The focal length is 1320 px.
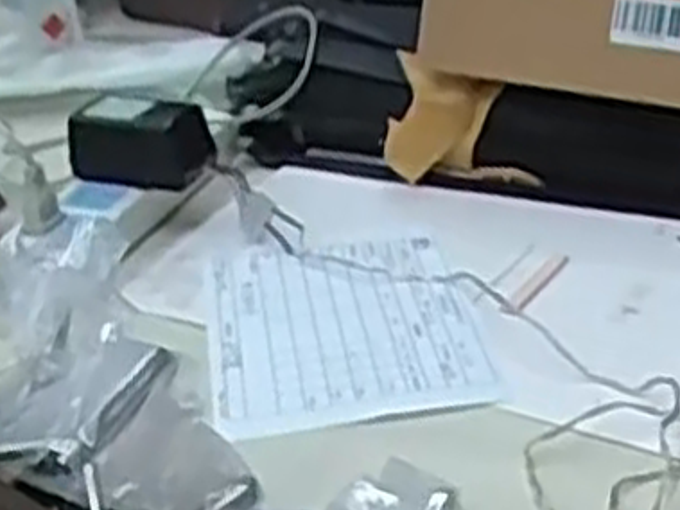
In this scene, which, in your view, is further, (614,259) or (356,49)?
(356,49)

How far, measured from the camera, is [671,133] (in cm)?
78.1

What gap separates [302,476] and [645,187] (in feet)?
1.00

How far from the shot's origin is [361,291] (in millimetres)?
746

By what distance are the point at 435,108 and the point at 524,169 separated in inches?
2.77

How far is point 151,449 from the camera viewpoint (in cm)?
39.3

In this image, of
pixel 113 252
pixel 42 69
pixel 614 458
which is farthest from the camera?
pixel 42 69

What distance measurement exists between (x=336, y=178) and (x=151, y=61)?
9.93 inches

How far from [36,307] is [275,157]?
51.4cm

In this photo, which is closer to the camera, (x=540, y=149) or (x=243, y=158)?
(x=540, y=149)

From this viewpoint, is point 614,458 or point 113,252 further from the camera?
point 614,458

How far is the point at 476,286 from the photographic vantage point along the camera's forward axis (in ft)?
2.36

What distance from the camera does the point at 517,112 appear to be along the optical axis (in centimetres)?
85.0

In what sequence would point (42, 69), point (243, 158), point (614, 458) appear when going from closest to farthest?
1. point (614, 458)
2. point (243, 158)
3. point (42, 69)

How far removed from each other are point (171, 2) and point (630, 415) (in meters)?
0.84

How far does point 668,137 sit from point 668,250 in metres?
0.07

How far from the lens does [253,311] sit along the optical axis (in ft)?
2.40

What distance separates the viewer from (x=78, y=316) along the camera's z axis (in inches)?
16.98

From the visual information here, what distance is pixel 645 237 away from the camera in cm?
77.9

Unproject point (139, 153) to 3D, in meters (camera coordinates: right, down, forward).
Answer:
(-0.123, -0.062, 0.837)

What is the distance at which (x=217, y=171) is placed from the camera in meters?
0.84

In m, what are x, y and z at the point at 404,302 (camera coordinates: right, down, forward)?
(0.035, 0.026, 0.726)

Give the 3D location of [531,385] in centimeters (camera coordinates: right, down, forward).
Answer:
(9.2, 6.3, 63.3)
